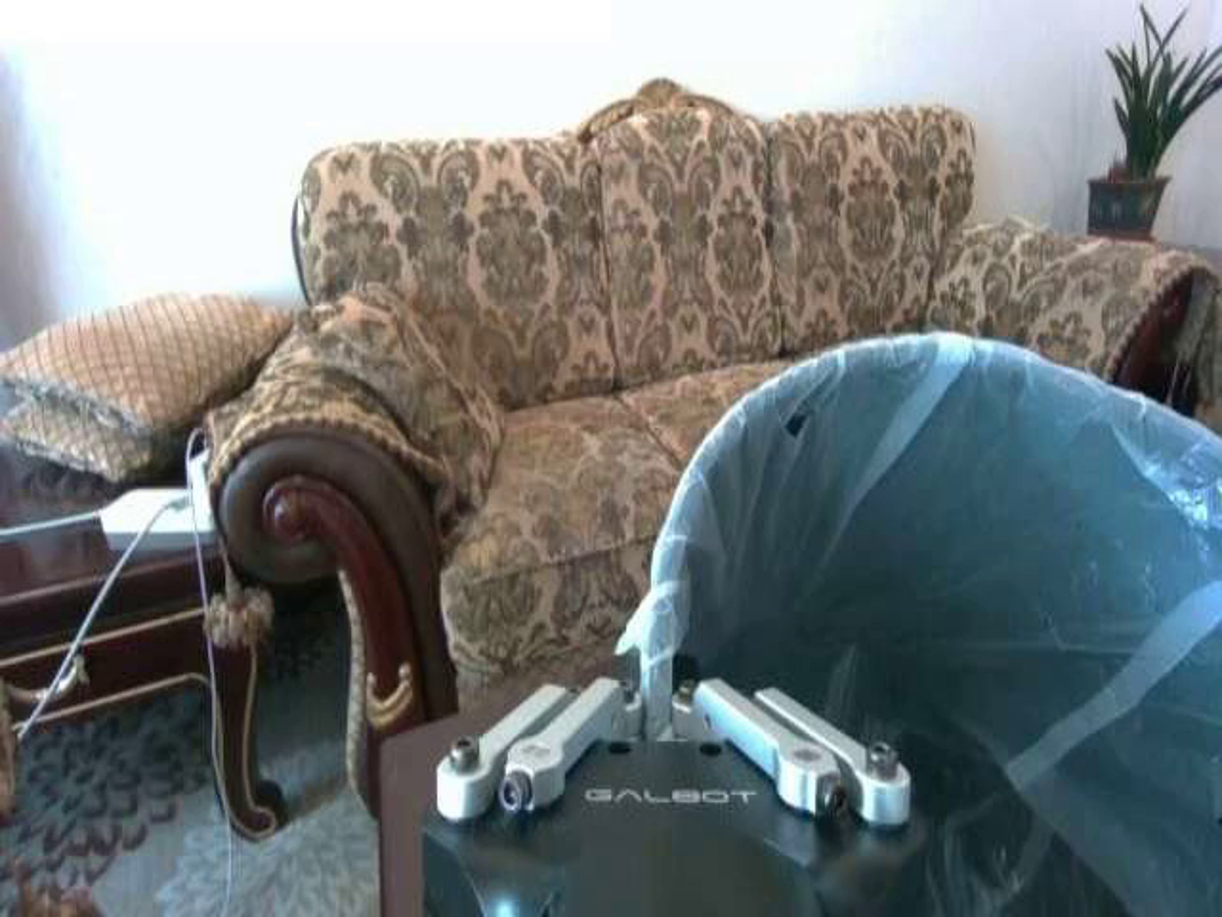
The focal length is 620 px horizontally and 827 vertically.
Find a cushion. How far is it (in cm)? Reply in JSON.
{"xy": [134, 363], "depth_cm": 124.3}
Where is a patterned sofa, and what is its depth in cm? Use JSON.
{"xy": [631, 306], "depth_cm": 175.0}
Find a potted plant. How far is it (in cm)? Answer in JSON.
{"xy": [1156, 115], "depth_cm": 235.1}
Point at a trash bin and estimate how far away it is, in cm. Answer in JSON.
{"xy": [955, 631], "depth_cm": 26.7}
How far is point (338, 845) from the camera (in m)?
1.24
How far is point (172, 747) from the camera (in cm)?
145.6
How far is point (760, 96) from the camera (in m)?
2.09
